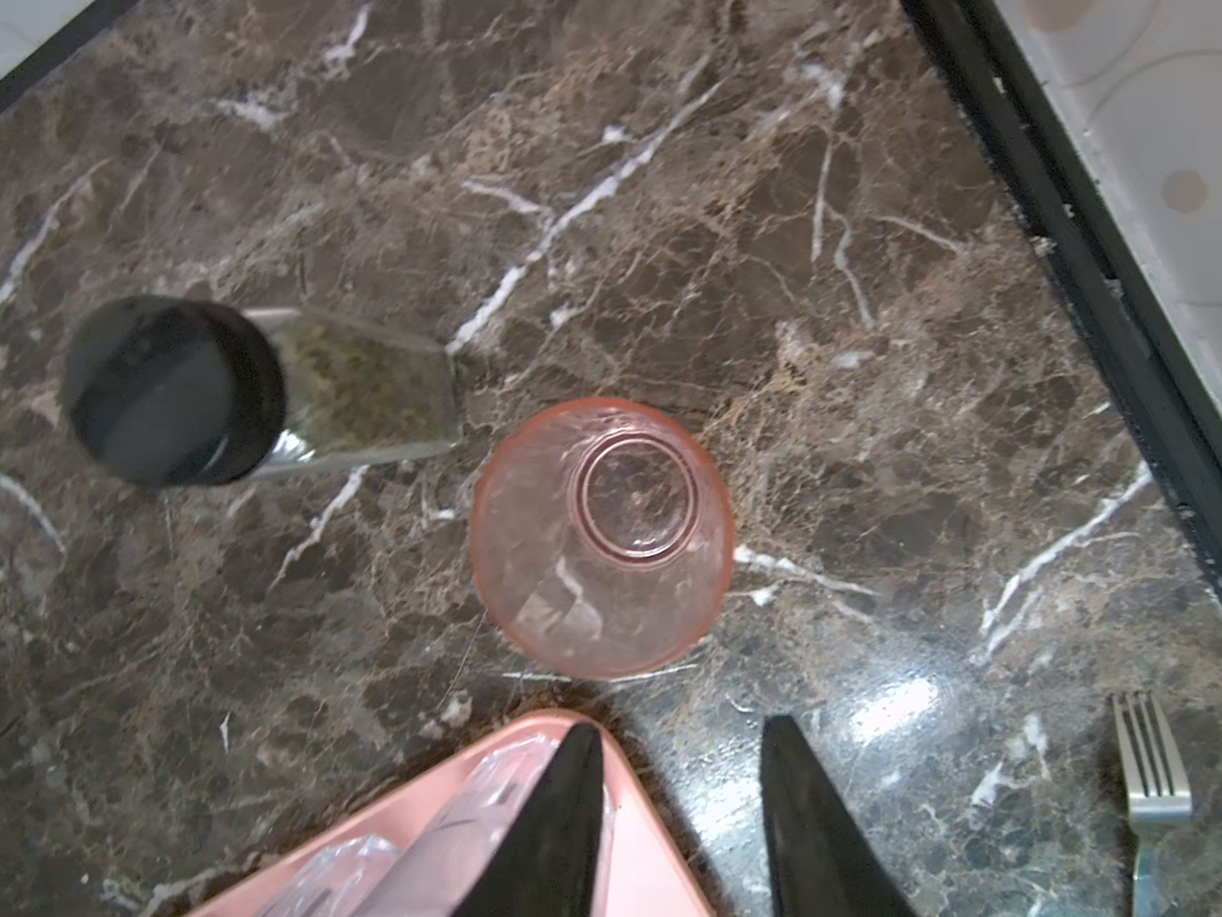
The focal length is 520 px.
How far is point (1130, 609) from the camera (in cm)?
21.3
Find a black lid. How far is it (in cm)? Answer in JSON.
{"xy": [172, 380], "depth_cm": 11.4}
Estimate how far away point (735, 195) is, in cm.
20.9
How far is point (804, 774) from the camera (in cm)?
7.7
